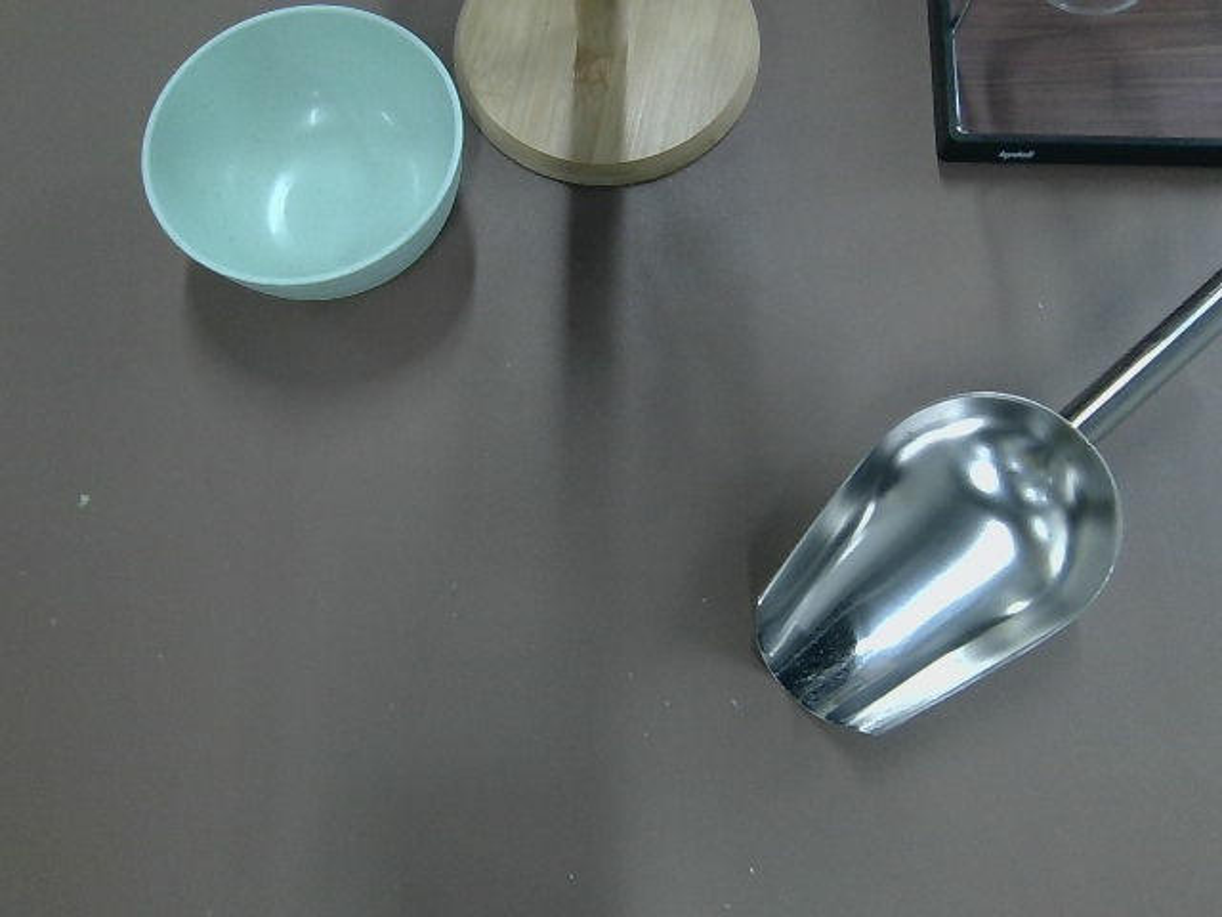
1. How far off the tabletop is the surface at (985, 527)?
2.1 cm
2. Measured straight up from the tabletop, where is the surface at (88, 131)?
0.0 cm
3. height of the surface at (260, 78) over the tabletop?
3.7 cm
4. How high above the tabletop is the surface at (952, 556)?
2.0 cm
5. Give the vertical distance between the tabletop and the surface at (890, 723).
1.9 cm
